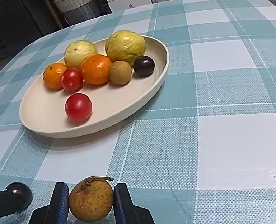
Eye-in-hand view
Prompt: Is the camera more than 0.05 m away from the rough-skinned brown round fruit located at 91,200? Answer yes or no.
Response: yes

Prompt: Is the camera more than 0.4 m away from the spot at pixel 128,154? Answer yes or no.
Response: no

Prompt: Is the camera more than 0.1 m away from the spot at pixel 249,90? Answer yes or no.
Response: yes

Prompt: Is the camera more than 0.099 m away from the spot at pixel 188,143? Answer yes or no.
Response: yes

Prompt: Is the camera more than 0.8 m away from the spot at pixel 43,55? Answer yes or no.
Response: no

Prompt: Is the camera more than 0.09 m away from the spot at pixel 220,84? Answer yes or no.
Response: yes

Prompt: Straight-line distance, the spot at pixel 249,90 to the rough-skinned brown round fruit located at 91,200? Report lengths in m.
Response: 0.18 m

